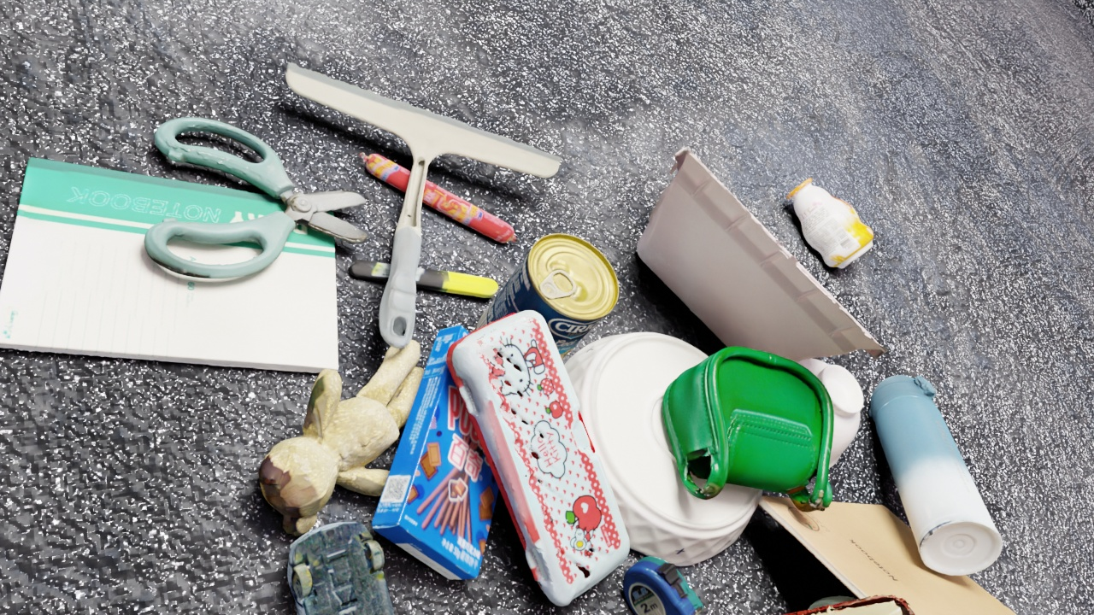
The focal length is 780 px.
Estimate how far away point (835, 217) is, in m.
0.890
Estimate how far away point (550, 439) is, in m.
0.527
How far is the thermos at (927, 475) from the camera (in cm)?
73.6
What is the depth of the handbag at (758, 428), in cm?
62.6
